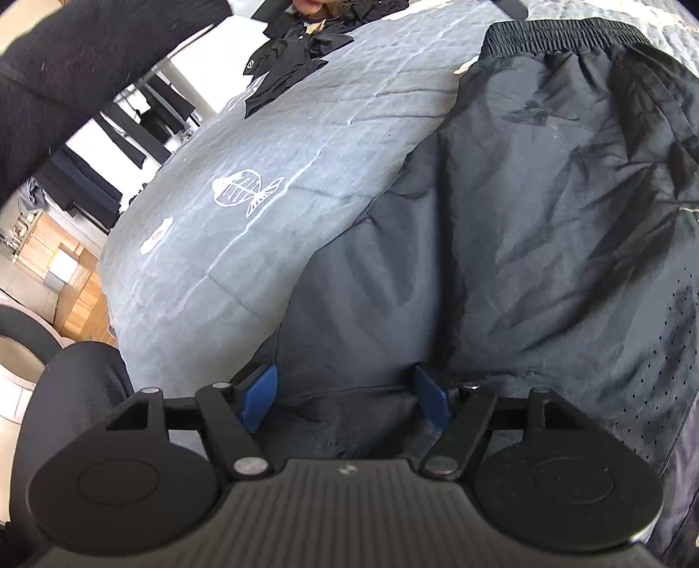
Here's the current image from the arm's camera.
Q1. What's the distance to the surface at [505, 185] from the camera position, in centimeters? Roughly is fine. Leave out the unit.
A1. 14

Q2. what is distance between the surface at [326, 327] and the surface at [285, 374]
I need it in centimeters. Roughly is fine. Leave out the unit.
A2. 3

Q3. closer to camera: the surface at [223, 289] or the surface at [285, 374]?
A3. surface at [285, 374]

